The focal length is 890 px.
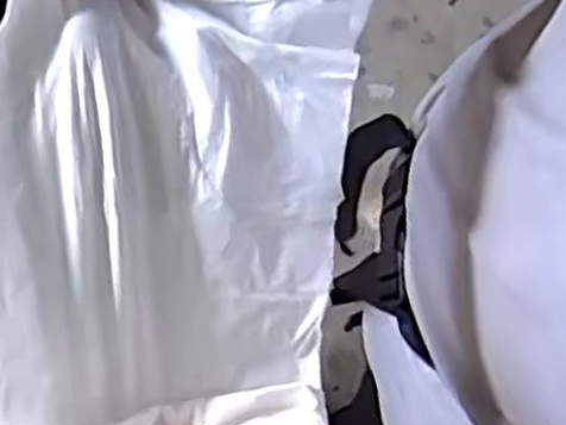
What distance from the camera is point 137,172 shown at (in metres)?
0.338

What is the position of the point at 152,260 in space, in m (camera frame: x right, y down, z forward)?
(-0.051, 0.019, 0.342)

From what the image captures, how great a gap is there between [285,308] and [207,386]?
0.147 ft

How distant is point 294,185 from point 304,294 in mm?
45

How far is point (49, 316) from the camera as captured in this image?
0.323 metres

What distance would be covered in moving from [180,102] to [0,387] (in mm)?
129

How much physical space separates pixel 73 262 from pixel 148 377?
0.182 ft

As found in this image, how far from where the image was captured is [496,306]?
1.322 feet

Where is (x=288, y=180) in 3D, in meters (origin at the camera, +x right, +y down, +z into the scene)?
(0.001, -0.013, 0.364)

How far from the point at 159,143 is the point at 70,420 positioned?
11.1cm

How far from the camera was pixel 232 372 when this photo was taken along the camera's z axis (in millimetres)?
364

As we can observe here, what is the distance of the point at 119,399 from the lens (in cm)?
33.9

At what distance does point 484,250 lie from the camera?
40.4cm

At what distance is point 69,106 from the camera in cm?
33.0

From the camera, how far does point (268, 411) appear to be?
1.175 feet

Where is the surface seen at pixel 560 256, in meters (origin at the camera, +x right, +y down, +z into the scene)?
(0.103, 0.017, 0.350)

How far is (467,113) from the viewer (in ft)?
1.433

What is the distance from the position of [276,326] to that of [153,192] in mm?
76
